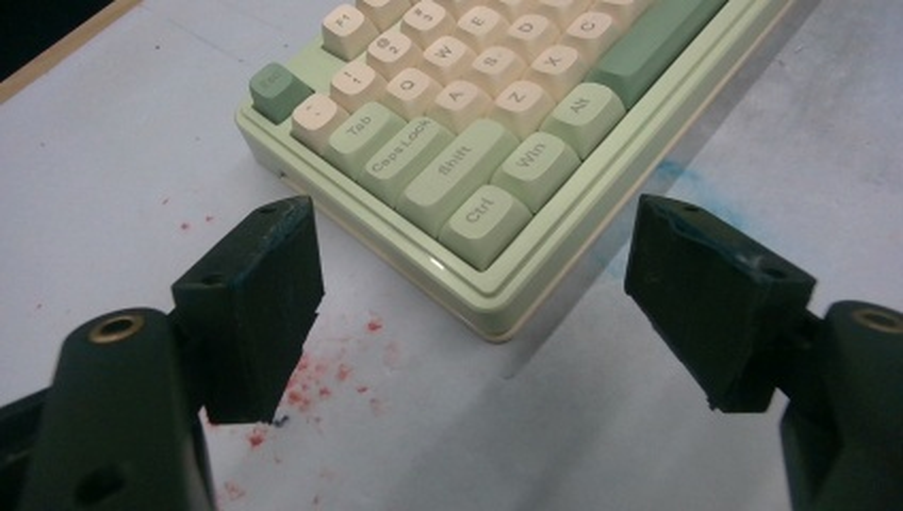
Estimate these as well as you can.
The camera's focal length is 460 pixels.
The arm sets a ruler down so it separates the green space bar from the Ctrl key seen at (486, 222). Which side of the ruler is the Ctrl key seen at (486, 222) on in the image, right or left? Left.
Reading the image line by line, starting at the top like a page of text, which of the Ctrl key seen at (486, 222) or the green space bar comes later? The Ctrl key.
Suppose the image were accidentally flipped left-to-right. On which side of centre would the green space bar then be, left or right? Left.
